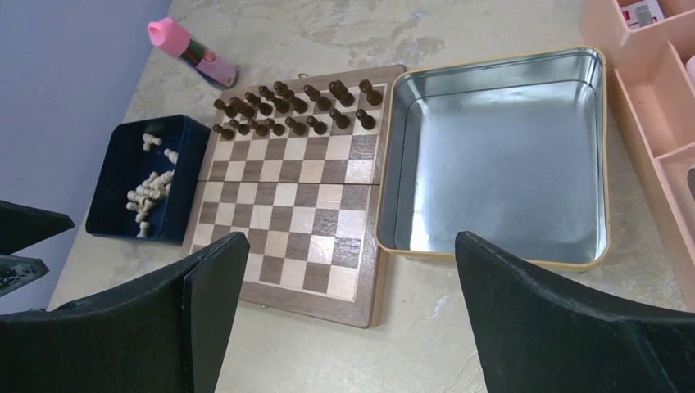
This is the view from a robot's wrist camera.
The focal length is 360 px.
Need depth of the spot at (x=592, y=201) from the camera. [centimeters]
30.1 cm
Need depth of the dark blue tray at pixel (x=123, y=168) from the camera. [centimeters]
58.8 cm
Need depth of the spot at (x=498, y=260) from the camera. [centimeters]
10.7 cm
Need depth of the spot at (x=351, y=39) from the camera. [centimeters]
47.6 cm
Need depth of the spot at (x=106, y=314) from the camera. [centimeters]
6.6 cm
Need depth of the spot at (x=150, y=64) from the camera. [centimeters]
69.4 cm
